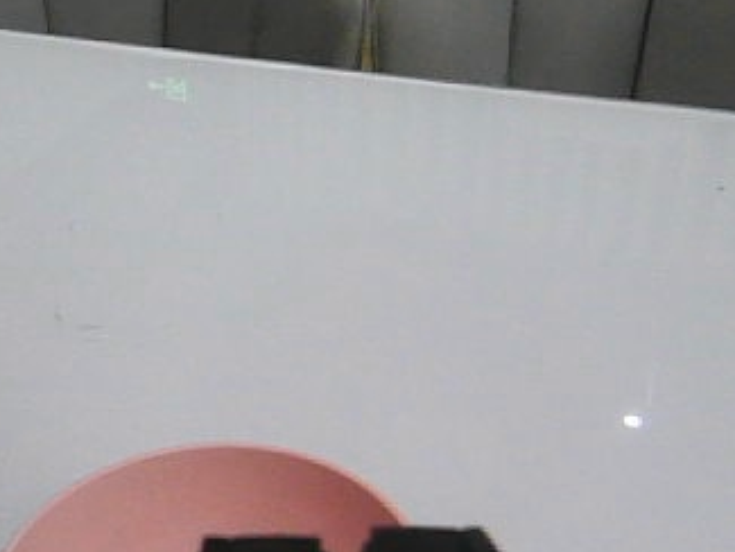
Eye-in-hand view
<question>How far off is the surface at x=37, y=148 from whoever took this picture?</question>
<answer>approximately 73.8 cm</answer>
<question>Of the two, the surface at x=638, y=480 and the surface at x=272, y=164, which one is farther back?</question>
<answer>the surface at x=272, y=164</answer>
<question>Checking: how far is the surface at x=396, y=62 from my camera right now?</question>
<answer>approximately 101.8 cm</answer>
<question>the depth at the surface at x=632, y=261?</question>
<answer>approximately 62.1 cm</answer>
